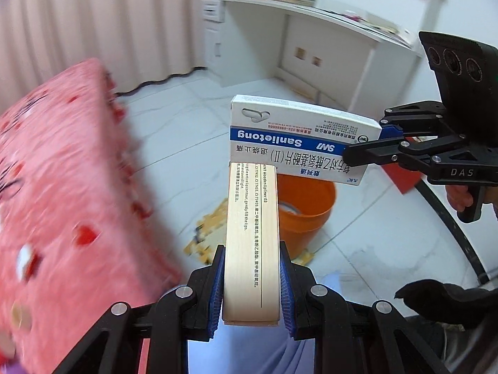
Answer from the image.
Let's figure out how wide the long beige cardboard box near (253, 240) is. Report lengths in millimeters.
24 mm
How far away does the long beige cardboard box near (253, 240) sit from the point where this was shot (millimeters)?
97 mm
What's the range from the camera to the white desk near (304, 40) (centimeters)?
125.9 cm
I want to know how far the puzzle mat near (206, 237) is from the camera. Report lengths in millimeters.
740 mm
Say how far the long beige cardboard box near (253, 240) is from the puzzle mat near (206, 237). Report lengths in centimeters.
67.0 cm
